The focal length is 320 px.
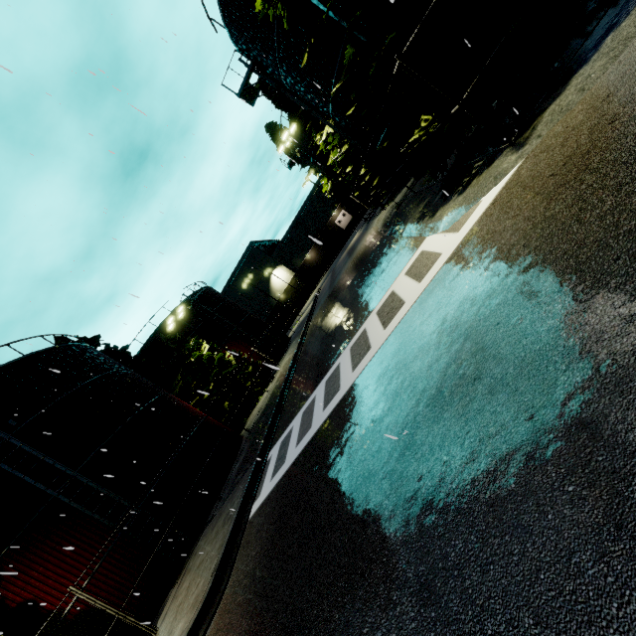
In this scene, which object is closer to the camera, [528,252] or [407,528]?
[407,528]

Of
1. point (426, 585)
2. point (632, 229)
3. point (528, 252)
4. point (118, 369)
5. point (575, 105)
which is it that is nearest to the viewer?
point (426, 585)

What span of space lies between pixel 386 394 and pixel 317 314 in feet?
72.3

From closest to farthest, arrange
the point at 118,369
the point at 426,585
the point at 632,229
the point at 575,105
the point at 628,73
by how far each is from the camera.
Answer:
the point at 426,585 → the point at 632,229 → the point at 628,73 → the point at 575,105 → the point at 118,369

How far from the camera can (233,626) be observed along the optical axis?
5766 mm

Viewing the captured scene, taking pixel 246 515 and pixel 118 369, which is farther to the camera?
pixel 118 369

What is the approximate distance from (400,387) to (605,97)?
5422 mm

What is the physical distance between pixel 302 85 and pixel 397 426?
1794cm

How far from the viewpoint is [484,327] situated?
13.7ft

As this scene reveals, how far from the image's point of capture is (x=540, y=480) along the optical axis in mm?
2385

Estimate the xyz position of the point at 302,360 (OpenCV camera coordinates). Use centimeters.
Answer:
(-91, 249, 1873)

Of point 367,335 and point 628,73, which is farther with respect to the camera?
point 367,335

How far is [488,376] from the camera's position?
3562 millimetres

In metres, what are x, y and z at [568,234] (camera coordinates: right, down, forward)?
(2.96, -0.99, 3.75)

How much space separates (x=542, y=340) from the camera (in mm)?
3166

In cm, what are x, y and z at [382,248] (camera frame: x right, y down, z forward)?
(327, -352, 1622)

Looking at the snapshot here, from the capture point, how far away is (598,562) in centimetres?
182

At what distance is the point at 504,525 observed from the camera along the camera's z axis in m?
2.43

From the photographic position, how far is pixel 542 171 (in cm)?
530

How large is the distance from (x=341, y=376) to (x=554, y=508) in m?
6.95

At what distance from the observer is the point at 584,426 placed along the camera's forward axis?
2.32 meters

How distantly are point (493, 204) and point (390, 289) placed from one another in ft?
13.0

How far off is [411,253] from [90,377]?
18.3 metres
